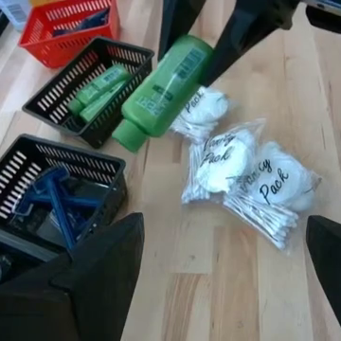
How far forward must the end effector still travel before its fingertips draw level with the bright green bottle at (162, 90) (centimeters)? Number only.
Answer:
12.6
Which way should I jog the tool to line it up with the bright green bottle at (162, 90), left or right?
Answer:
left
